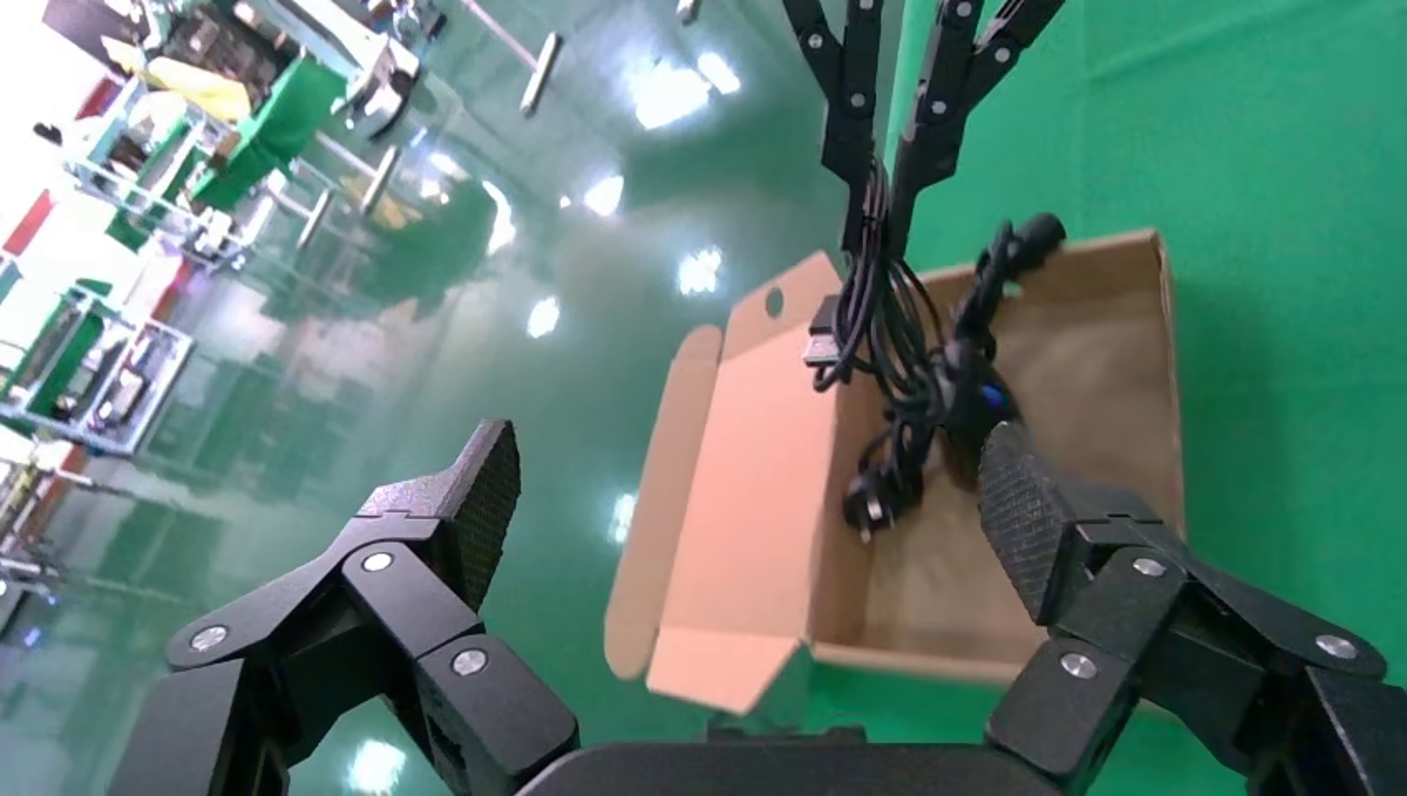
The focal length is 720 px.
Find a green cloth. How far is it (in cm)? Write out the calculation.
Pixel: (276, 131)
Opposite edges: (214, 206), (328, 70)
Span in the image = √((328 − 214)² + (206 − 70)²) = 177 px
Physical span ≈ 78.4 cm
Depth = focal length × physical span ÷ span in the image = 720 × 78.4 ÷ 177 = 318.9 cm
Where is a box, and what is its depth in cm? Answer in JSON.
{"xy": [749, 579], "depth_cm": 48.1}
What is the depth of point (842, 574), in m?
0.426
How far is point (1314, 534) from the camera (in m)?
0.318
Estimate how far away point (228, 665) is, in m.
0.090
